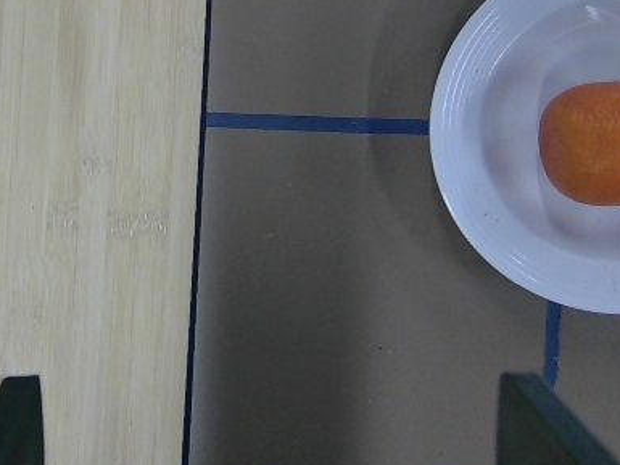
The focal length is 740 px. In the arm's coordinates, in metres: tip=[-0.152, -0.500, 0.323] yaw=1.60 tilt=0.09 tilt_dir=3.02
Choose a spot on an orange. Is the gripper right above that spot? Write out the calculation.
Orange: at (611, 139)
Spot straight below the gripper: (219, 205)
Error right in the picture ≈ 0.227 m
Error up in the picture ≈ 0.043 m
Picture right, in the arm's axes = (cos(yaw), sin(yaw)) = (cos(1.60), sin(1.60)) = (-0.029, 1.000)
Picture up, in the arm's axes = (-sin(yaw), cos(yaw)) = (-1.000, -0.029)
Move = error right × picture right + error up × picture up = 0.227 × (-0.029, 1.000) + 0.043 × (-1.000, -0.029) = (-0.050, 0.226) m
Target = tip + move = (-0.152, -0.500) + (-0.050, 0.226) = (-0.202, -0.274) m
Distance to move = √((-0.050)² + 0.226²) = 0.231 m
Lined up (within 0.02 m)? 0.231 ≥ 0.02, so no
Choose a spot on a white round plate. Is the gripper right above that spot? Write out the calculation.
White round plate: at (607, 12)
Spot straight below the gripper: (219, 205)
Error right in the picture ≈ 0.243 m
Error up in the picture ≈ 0.122 m
Picture right, in the arm's axes = (cos(yaw), sin(yaw)) = (cos(1.60), sin(1.60)) = (-0.029, 1.000)
Picture up, in the arm's axes = (-sin(yaw), cos(yaw)) = (-1.000, -0.029)
Move = error right × picture right + error up × picture up = 0.243 × (-0.029, 1.000) + 0.122 × (-1.000, -0.029) = (-0.129, 0.239) m
Target = tip + move = (-0.152, -0.500) + (-0.129, 0.239) = (-0.281, -0.261) m
Distance to move = √((-0.129)² + 0.239²) = 0.272 m
Lined up (within 0.02 m)? 0.272 ≥ 0.02, so no
